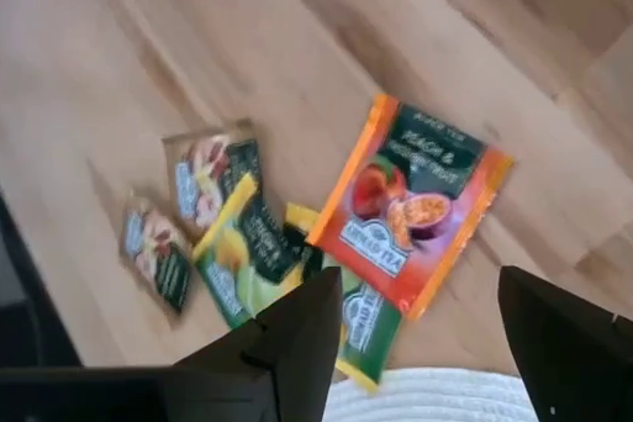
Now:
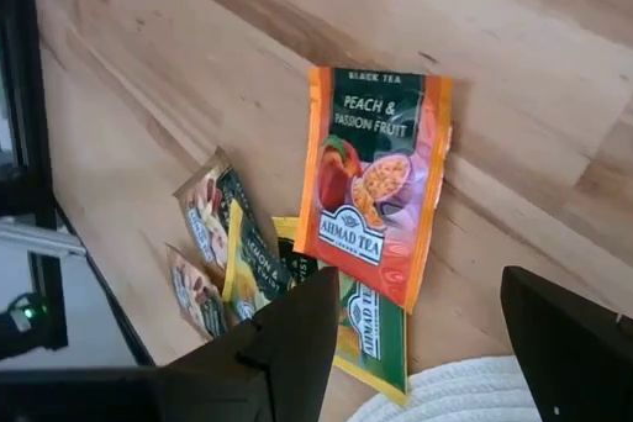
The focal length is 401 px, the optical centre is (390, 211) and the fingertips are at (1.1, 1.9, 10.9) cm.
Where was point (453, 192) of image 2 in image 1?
[476, 238]
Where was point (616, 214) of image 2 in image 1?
[595, 291]
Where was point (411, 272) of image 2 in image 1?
[424, 291]
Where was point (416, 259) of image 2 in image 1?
[432, 282]
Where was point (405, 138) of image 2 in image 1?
[453, 185]
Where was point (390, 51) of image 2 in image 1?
[459, 112]
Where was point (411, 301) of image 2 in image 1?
[416, 314]
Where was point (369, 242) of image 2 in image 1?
[392, 257]
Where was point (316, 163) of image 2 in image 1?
[354, 172]
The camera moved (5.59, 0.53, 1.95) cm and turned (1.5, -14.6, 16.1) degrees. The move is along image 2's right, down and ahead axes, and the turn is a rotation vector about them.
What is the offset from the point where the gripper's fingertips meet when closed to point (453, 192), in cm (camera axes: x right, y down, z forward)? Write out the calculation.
Match in image 1: (476, 238)
Lens distortion: small
Without the rotation = (476, 238) rotated by (-1.5, 14.6, -16.1) degrees = (597, 209)
Disparity in x = 597 - 453 = 144 px
Pixels from centre = 597 - 390 = 207 px
Depth = (focal length × move right - pixels from centre × move ahead) / disparity = (401 × 5.59 - 207 × 1.95) / 144 = (2241.59 - 403.65) / 144 = 1837.94 / 144 = 12.8 cm
Right of the camera = (x - centre x) × depth / focal length = (453 - 390) × 12.8 / 401 = 2.0 cm
Down from the camera = (y - centre y) × depth / focal length = (192 - 211) × 12.8 / 401 = -0.6 cm
From the fingertips = (right, down, depth) - fingertips = (2.0, -0.6, 12.8) - (1.1, 1.9, 10.9) = (0.9, -2.5, 1.9) cm
Between the fingers? no
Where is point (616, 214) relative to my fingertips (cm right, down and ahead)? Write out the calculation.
Match in image 1: (595, 291)
Lens distortion: small
Without the rotation = (595, 291) rotated by (-1.5, 14.6, -16.1) degrees = (767, 230)
Disparity in x = 767 - 616 = 151 px
Pixels from centre = 767 - 390 = 377 px
Depth = (focal length × move right - pixels from centre × move ahead) / disparity = (401 × 5.59 - 377 × 1.95) / 151 = (2241.59 - 735.15) / 151 = 1506.44 / 151 = 10.0 cm
Right of the camera = (x - centre x) × depth / focal length = (616 - 390) × 10.0 / 401 = 5.6 cm
Down from the camera = (y - centre y) × depth / focal length = (214 - 211) × 10.0 / 401 = 0.1 cm
From the fingertips = (right, down, depth) - fingertips = (5.6, 0.1, 10.0) - (1.1, 1.9, 10.9) = (4.5, -1.8, -0.9) cm
Between the fingers? no
